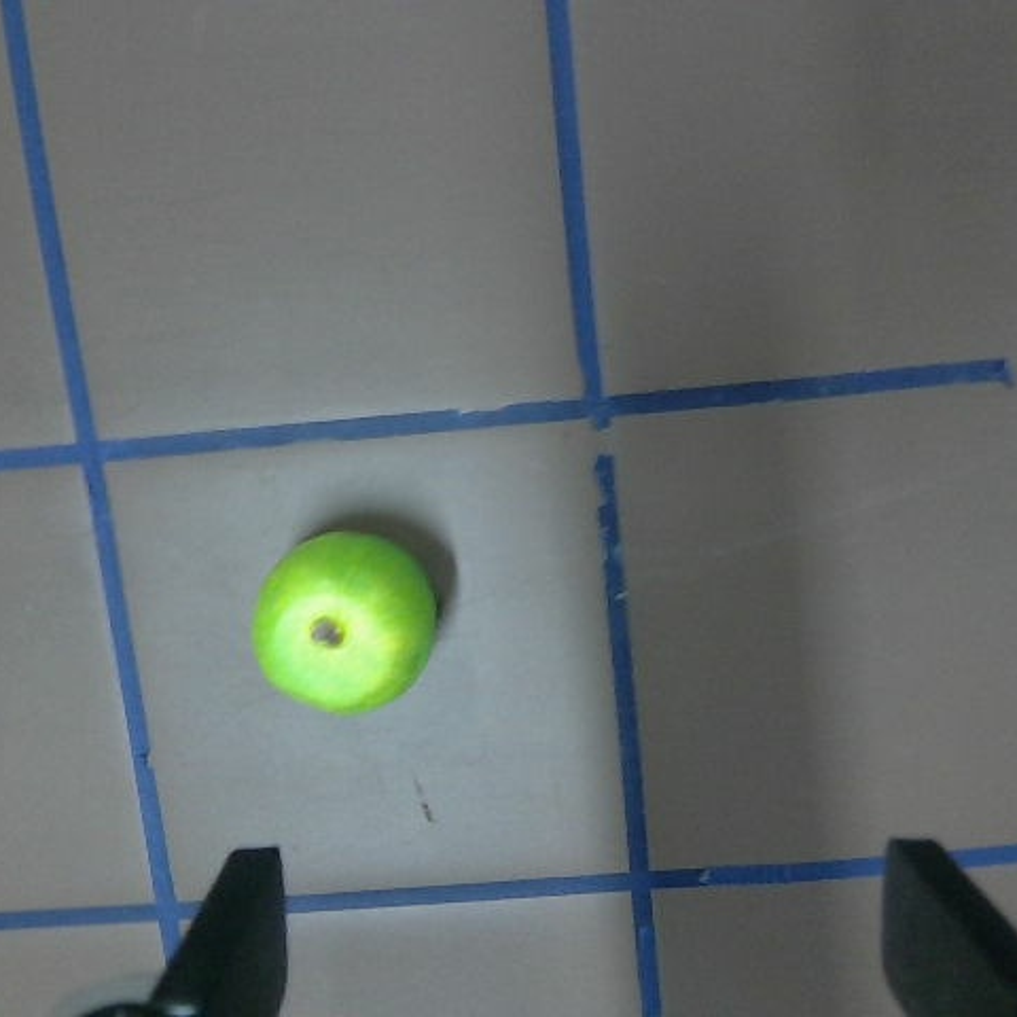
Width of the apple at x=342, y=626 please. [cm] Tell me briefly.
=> The apple at x=342, y=626 has a width of 7.6 cm.
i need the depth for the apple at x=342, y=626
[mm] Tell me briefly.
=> From the viewpoint of this photo, the apple at x=342, y=626 is 404 mm away.
